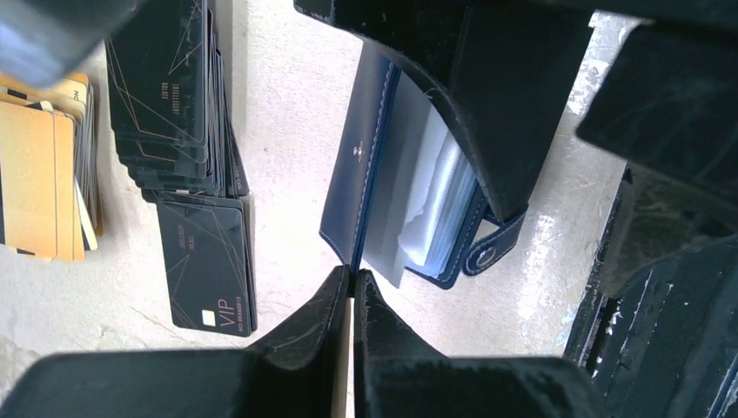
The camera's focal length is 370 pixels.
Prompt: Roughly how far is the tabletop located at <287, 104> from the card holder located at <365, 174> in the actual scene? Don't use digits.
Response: Ninety-three millimetres

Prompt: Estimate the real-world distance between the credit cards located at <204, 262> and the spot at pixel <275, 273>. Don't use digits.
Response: Forty-three millimetres

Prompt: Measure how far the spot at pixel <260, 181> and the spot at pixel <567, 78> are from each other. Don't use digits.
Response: One hundred sixty-one millimetres

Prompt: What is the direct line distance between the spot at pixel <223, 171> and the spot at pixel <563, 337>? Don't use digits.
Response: Two hundred twelve millimetres

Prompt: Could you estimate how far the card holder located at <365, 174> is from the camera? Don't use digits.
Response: One hundred thirty-three millimetres

